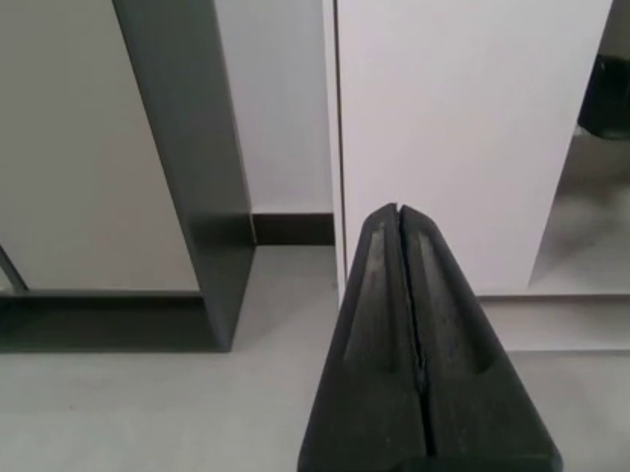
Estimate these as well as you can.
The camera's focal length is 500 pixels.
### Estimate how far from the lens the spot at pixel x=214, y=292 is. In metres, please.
0.64 m

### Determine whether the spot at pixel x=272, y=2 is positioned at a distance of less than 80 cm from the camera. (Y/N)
Y

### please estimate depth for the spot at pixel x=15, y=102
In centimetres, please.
47 cm

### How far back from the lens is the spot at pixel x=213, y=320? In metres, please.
0.65 m

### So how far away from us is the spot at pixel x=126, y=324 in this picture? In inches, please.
27 in

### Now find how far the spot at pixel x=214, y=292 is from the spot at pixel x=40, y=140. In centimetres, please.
25 cm

